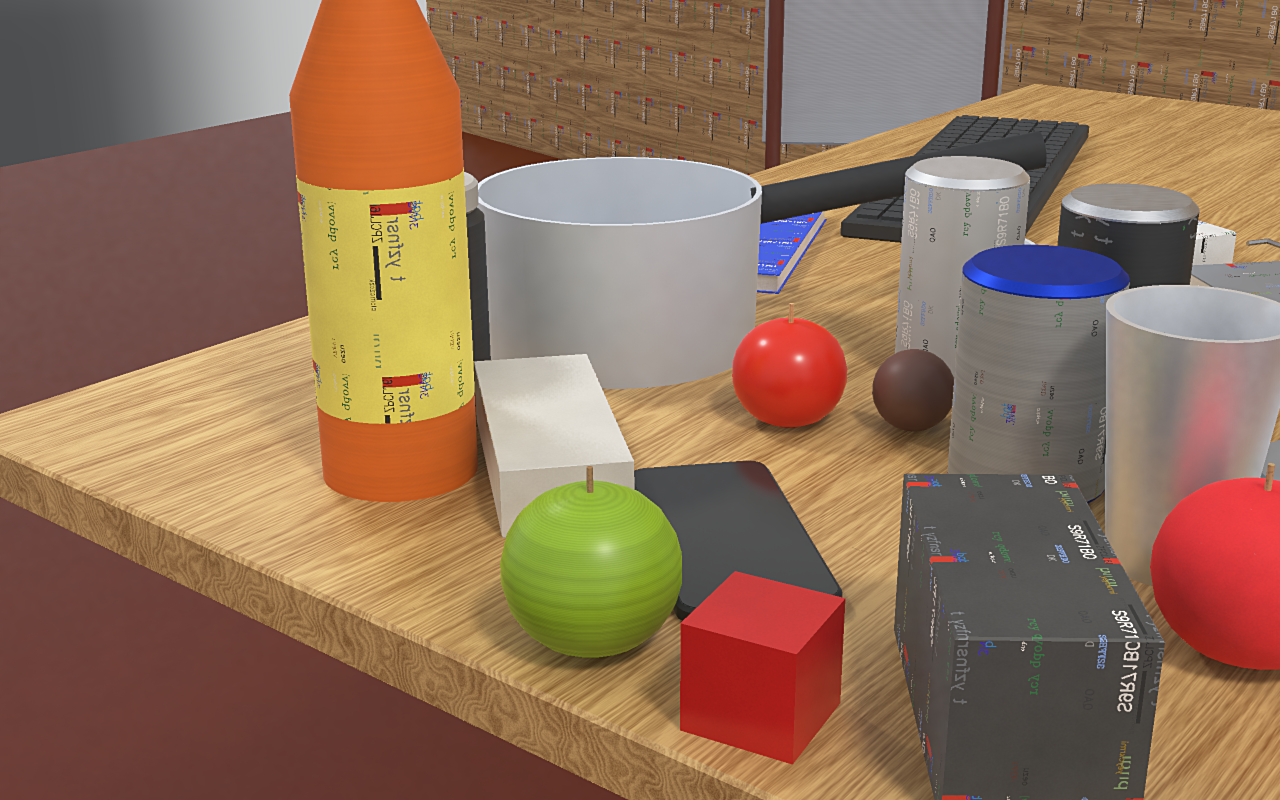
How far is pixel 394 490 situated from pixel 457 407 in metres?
0.05

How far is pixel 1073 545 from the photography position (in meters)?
0.52

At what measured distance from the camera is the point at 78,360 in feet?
10.93

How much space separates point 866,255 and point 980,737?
66.4 centimetres

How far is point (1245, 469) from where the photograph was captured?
2.014 ft

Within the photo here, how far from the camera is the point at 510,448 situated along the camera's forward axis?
2.284 feet

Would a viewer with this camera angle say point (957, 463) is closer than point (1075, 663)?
No

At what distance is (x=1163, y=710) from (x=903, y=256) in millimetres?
347

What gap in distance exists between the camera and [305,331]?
0.95m

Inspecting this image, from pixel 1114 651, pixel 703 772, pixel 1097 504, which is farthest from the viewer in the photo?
pixel 1097 504

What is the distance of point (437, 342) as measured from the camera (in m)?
0.70

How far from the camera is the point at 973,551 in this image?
52.0 cm

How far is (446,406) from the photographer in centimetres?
71.6

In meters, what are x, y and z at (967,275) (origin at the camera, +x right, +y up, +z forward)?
(0.149, 0.056, 0.693)

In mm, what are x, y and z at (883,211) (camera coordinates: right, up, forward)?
(185, 143, 1162)

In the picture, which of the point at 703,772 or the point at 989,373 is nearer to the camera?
the point at 703,772

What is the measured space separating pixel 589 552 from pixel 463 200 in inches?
8.59
